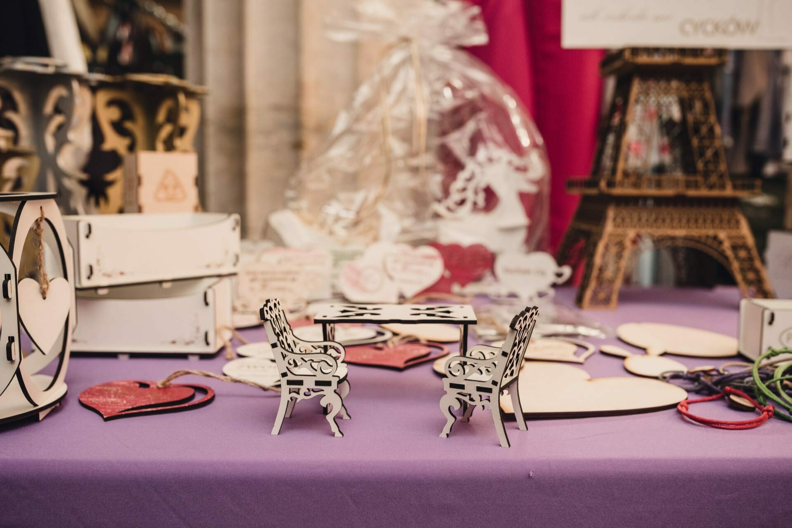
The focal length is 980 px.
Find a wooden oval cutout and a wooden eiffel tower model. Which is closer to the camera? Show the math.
Wooden oval cutout: pixel (678, 340), depth ≈ 88.3 cm
Wooden eiffel tower model: pixel (661, 177), depth ≈ 105.4 cm
Comparison: 88.3 < 105.4
Closer: wooden oval cutout
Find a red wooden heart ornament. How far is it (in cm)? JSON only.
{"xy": [142, 397], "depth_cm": 72.6}
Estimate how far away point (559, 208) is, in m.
1.314
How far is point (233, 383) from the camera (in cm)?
77.8
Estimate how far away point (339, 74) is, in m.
1.351
